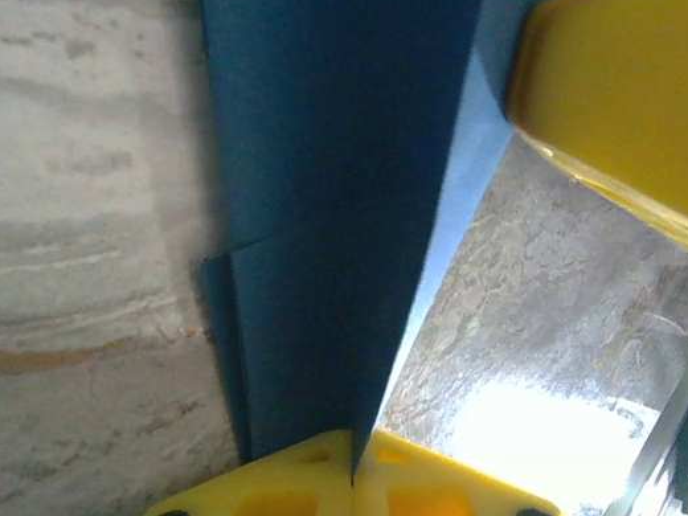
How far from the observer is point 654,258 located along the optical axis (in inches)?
8.37

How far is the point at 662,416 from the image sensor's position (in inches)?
10.63

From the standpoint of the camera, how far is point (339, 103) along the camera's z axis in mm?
73

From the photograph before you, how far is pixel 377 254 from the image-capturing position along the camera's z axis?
78 mm

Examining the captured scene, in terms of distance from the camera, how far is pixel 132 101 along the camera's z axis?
61mm

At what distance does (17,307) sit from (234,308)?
2.7cm

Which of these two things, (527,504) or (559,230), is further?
(559,230)

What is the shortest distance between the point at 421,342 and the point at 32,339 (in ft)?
0.236

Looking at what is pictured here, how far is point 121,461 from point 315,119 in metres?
0.052

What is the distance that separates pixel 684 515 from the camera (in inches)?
13.14

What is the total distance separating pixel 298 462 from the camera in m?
0.076

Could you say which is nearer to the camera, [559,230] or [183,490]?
[183,490]

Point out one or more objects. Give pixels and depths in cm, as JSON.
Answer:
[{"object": "folded blue paper", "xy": [336, 143], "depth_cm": 7.5}]

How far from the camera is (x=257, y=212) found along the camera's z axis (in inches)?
2.86

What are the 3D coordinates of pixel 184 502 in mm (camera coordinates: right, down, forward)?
(-21, 31, 66)

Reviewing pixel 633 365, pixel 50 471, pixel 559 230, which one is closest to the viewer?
pixel 50 471

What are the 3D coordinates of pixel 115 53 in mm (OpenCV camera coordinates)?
(-26, -23, 58)
